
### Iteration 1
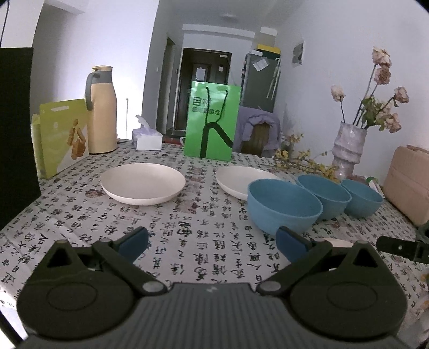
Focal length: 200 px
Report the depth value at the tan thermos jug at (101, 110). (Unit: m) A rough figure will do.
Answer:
0.6 m
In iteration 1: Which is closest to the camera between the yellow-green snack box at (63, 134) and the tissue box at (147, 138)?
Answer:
The yellow-green snack box
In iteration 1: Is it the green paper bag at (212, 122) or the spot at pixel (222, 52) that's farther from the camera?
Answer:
The spot at pixel (222, 52)

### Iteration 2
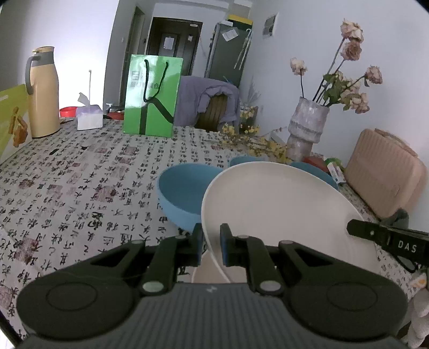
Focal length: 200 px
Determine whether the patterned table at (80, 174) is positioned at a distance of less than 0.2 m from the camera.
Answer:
No
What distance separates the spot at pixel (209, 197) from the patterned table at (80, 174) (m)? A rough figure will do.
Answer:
0.4 m
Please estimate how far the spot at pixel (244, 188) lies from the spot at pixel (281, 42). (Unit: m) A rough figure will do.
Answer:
2.2 m
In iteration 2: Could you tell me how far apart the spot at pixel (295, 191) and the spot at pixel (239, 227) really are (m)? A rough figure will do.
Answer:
0.1 m

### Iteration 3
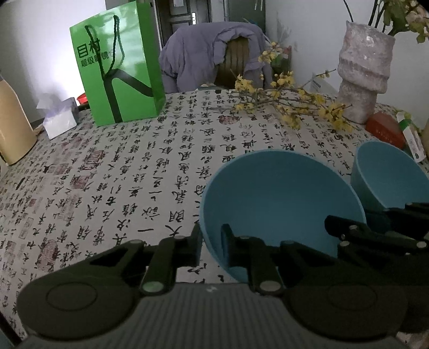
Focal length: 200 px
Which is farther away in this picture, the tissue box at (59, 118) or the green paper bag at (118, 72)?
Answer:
The tissue box

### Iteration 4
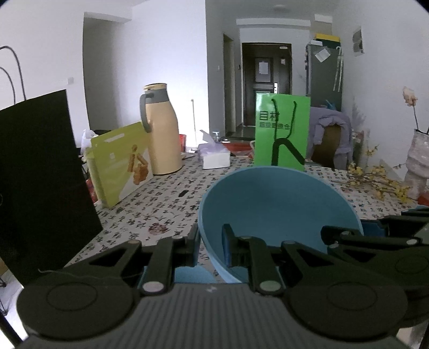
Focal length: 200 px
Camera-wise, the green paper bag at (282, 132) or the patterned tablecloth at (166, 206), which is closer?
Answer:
The patterned tablecloth

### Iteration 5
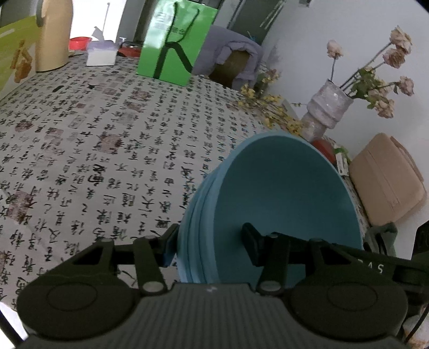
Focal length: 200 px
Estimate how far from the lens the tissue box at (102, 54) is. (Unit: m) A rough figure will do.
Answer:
0.5 m
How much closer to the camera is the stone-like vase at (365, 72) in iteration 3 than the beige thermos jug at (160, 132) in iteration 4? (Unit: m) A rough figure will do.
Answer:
0.4 m
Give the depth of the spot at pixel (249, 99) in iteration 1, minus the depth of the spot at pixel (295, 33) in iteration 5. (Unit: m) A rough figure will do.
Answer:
1.5 m
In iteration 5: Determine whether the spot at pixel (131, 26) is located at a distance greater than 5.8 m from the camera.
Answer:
No
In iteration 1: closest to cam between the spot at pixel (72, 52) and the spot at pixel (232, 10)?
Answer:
The spot at pixel (72, 52)
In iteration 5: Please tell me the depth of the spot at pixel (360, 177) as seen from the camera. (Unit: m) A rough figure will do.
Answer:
0.6 m
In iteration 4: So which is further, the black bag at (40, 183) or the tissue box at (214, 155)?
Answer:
The tissue box
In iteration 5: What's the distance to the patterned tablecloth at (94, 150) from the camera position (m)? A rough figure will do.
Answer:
0.3 m
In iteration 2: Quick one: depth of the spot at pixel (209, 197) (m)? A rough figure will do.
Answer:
0.2 m
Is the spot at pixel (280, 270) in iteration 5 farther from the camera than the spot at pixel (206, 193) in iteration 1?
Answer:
No
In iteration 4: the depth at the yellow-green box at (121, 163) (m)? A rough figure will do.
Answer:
0.5 m
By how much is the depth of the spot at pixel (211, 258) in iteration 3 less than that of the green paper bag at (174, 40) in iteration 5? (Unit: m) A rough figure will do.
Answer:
0.3 m
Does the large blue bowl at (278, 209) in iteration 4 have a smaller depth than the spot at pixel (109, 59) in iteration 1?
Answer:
Yes
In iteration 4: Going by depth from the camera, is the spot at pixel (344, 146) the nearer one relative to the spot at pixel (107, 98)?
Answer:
Yes
